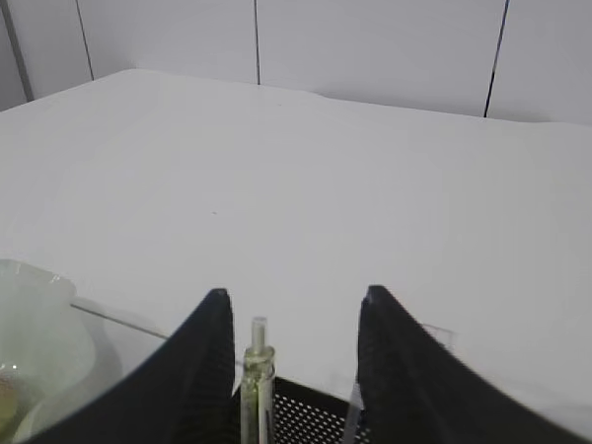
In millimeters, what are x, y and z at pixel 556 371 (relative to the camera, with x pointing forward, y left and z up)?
(323, -170, -97)

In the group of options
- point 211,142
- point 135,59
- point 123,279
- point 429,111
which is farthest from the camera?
point 135,59

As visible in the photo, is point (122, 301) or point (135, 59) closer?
point (122, 301)

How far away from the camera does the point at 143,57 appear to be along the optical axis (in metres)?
0.981

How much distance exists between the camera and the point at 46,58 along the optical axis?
43.44 inches

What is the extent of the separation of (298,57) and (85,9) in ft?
1.576

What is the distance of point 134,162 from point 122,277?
238 mm

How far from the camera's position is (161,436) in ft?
0.211

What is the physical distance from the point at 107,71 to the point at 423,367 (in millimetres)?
1112

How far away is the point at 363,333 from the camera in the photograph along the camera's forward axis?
0.114 m

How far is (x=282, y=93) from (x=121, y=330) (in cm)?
58.8

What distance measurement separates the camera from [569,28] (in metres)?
0.649

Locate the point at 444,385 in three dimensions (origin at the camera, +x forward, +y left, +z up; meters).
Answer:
(0.077, -0.023, -0.025)

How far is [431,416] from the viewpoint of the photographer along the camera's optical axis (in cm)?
6.8

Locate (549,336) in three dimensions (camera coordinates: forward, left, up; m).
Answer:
(0.348, -0.179, -0.081)

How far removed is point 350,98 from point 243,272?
20.33 inches

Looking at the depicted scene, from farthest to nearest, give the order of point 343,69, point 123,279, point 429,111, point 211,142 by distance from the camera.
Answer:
point 343,69, point 429,111, point 211,142, point 123,279

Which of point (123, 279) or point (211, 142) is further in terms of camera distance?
point (211, 142)

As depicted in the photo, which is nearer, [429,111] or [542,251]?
[542,251]

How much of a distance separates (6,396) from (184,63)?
790 mm

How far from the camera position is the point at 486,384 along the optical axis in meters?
0.078

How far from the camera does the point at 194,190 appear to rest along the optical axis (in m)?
0.541

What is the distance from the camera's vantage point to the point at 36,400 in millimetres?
293
